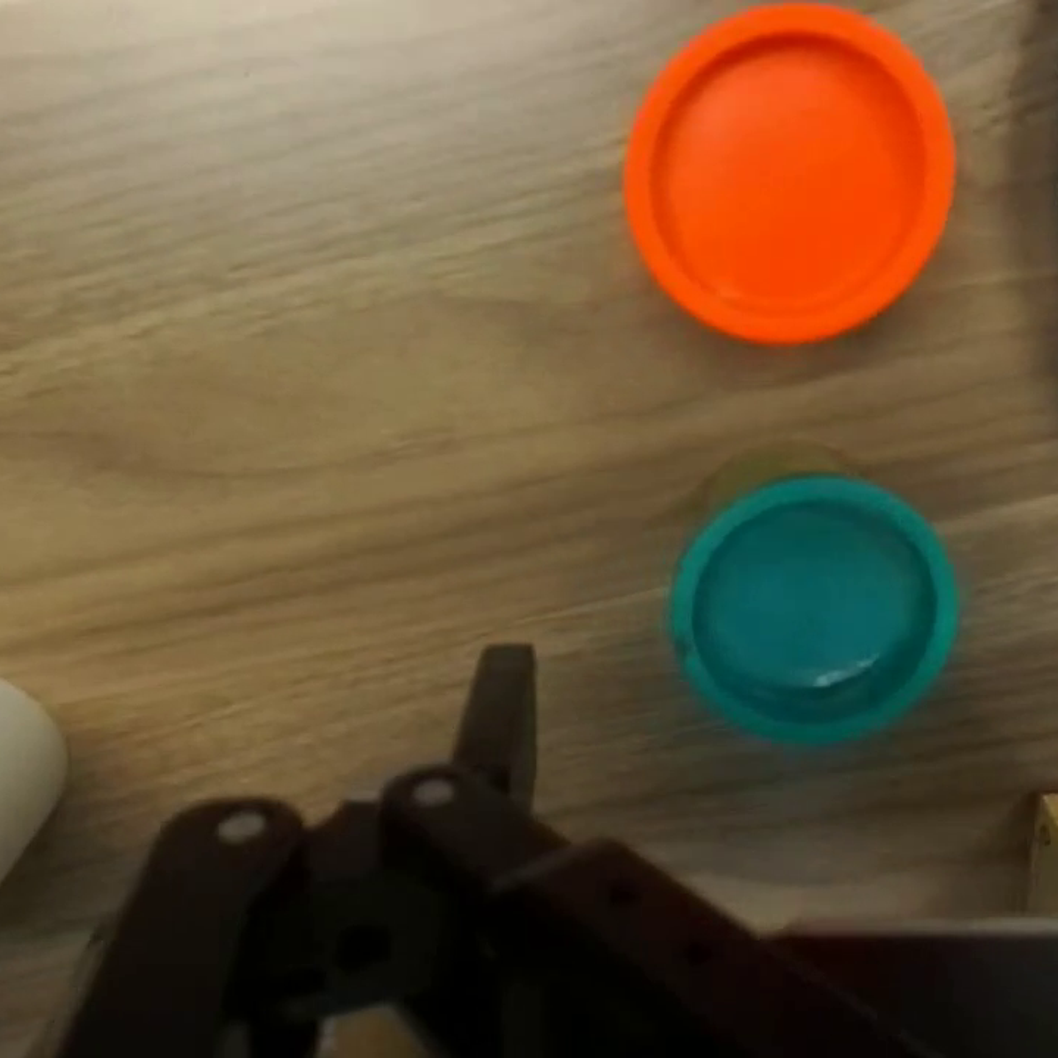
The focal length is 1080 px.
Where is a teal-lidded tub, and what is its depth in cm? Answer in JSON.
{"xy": [814, 606], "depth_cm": 21.8}
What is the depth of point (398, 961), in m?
0.115
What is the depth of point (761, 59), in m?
0.164
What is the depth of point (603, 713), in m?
0.256
